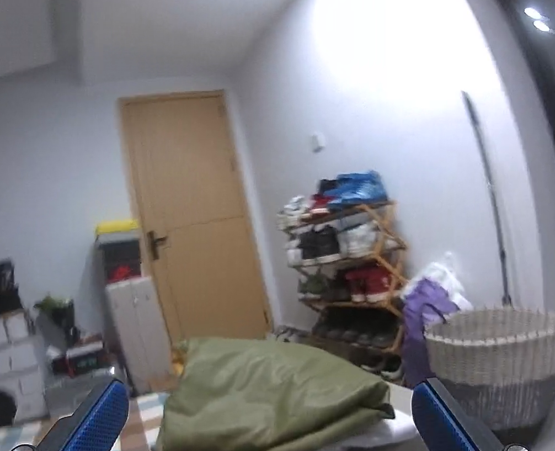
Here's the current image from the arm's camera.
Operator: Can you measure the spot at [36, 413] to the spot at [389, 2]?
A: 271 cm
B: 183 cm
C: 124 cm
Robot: A
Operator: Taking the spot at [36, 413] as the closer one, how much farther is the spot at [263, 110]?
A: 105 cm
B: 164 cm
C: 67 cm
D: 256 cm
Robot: A
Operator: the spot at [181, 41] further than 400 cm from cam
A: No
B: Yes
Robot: A
